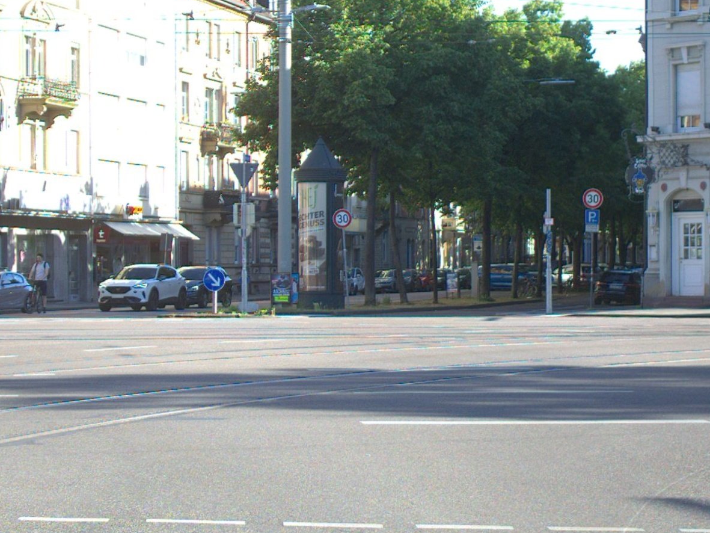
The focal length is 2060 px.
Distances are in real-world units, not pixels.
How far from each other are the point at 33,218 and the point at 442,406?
62.0m

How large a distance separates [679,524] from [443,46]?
58473 mm

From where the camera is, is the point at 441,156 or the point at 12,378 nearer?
the point at 12,378

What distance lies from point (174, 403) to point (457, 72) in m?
51.8

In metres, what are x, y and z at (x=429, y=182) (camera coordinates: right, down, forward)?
(2.77, -3.09, 76.58)

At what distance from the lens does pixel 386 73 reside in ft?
217

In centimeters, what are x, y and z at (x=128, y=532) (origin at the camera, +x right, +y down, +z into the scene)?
(-115, 134, 1043)

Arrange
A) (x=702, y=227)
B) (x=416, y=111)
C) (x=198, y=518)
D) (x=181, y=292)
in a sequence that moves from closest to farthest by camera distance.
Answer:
(x=198, y=518), (x=702, y=227), (x=181, y=292), (x=416, y=111)

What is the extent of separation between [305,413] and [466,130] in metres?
51.3

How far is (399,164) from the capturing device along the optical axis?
7354 cm

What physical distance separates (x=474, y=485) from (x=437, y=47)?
56878mm

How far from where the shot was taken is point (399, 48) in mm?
68773

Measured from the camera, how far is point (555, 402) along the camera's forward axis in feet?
63.7

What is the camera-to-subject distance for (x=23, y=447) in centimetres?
1461

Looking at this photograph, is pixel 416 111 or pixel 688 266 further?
pixel 416 111

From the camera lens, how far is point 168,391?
66.6 feet

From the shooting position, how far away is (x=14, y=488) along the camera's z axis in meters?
12.3

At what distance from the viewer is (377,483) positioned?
12.8m

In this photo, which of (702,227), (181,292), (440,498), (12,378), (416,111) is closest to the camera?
(440,498)

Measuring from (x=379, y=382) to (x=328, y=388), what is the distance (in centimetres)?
109

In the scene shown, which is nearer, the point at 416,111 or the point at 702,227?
the point at 702,227

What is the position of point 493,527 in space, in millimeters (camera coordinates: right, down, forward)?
(740, 1384, 11036)

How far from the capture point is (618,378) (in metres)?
22.5
